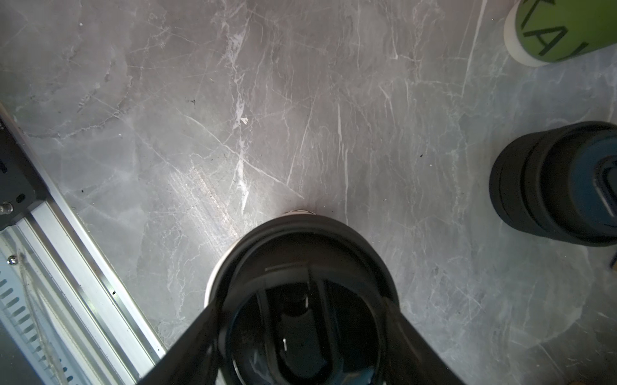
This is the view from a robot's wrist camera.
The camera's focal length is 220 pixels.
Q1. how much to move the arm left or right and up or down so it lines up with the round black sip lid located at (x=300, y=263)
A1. 0.1 cm right, 2.9 cm up

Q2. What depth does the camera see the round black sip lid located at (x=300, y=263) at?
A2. 7.8 cm

